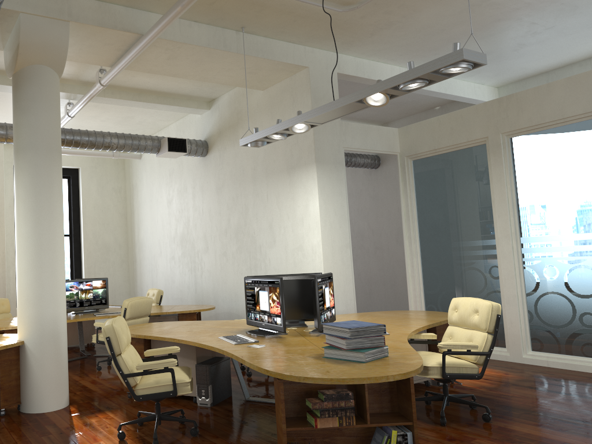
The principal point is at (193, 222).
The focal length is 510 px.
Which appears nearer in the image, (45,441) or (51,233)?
(45,441)

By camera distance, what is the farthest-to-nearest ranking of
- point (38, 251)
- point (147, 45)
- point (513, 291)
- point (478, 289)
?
point (478, 289)
point (513, 291)
point (147, 45)
point (38, 251)

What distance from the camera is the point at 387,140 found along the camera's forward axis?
790 cm

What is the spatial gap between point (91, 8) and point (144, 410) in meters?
4.35

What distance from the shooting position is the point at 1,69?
7.53 m

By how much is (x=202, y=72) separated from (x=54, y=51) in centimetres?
234

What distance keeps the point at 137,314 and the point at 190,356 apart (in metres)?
2.00

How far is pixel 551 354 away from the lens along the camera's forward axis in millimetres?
6212

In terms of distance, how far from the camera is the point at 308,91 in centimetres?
724

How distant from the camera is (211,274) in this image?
9.51 m

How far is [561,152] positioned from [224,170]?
16.0 feet

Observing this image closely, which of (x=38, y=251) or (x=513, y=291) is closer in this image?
(x=38, y=251)

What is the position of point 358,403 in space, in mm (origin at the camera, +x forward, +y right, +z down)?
(3473, 1115, 1232)

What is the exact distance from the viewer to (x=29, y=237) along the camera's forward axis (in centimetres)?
544

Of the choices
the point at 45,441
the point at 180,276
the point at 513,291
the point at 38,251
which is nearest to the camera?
the point at 45,441

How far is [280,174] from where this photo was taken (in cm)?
779

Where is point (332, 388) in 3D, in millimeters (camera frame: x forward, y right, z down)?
(3531, 958, 1145)

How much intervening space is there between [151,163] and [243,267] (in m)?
4.19

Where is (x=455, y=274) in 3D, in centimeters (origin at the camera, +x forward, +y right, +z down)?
(731, 374, 75)

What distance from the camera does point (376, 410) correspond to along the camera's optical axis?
11.5ft

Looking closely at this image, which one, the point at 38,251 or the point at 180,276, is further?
the point at 180,276

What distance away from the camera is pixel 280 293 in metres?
4.70

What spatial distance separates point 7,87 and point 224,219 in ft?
13.6
